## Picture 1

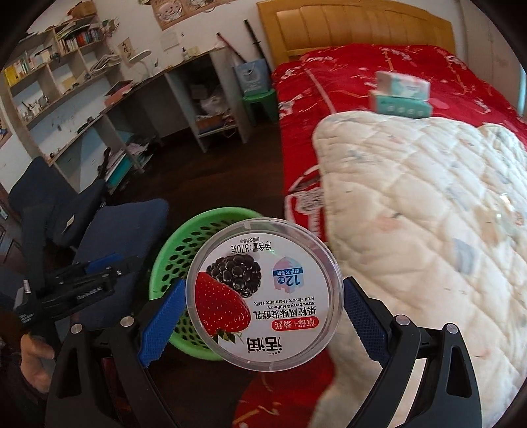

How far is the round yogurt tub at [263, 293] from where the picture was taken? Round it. approx. 0.11 m
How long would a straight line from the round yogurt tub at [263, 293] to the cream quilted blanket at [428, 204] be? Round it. approx. 0.21 m
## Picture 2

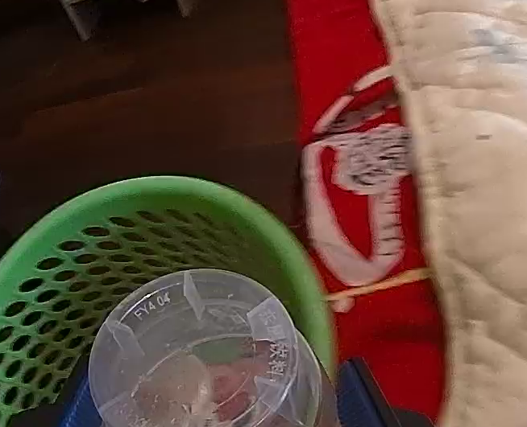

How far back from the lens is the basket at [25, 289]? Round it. approx. 0.35 m
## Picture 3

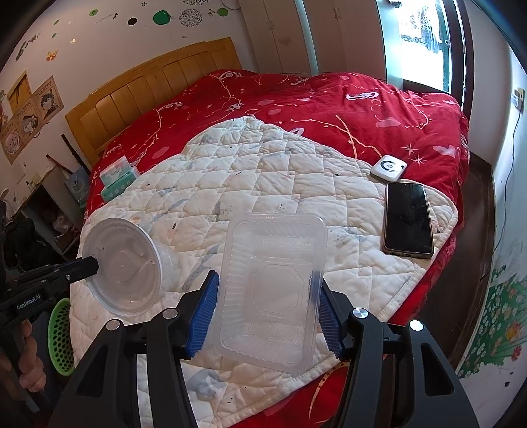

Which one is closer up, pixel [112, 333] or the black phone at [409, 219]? pixel [112, 333]
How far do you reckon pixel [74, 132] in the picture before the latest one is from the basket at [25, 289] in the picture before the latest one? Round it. approx. 0.93 m
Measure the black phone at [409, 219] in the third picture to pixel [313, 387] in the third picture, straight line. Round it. approx. 0.25 m
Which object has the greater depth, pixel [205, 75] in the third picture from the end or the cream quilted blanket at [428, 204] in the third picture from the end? pixel [205, 75] in the third picture from the end
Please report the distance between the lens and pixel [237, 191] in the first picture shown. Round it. approx. 1.14 m
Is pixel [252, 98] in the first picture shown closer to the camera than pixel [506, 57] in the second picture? no
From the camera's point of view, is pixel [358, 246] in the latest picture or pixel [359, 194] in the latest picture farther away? pixel [359, 194] in the latest picture
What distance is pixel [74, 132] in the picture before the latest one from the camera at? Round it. approx. 1.20 m
